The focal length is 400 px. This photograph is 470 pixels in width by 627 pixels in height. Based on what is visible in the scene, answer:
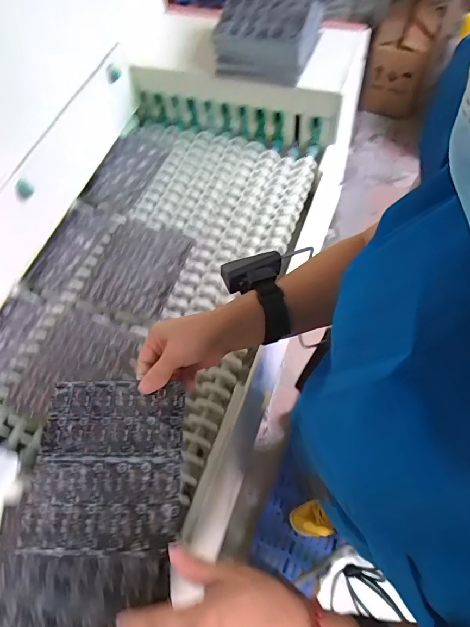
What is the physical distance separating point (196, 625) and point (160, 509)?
10.7cm

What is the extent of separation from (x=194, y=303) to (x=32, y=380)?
0.856 ft

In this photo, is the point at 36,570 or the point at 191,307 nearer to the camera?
the point at 36,570

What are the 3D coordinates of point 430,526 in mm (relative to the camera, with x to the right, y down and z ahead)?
(105, 115, 211)

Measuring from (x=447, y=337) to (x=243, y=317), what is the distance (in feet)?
0.83

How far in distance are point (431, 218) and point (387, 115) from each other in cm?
213.1

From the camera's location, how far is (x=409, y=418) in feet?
0.72

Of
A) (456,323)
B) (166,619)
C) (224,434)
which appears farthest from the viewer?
(224,434)

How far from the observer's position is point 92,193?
2.504 feet

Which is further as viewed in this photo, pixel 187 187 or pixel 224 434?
pixel 187 187

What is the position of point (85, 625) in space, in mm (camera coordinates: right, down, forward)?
(-131, 271, 339)

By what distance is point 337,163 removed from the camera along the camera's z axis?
999 millimetres

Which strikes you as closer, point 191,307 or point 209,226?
point 191,307

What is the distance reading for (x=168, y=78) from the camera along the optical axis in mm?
793

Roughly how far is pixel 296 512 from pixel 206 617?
3.506ft

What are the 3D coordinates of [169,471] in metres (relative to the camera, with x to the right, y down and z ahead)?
(-0.066, 0.157, 0.394)

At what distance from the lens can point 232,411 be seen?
0.55 metres

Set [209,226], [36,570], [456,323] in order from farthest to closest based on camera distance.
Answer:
1. [209,226]
2. [36,570]
3. [456,323]

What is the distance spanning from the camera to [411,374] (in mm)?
220

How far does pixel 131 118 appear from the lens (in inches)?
33.72

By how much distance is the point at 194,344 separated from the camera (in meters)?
0.44

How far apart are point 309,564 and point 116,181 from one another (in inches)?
47.84

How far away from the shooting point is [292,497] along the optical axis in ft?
4.52
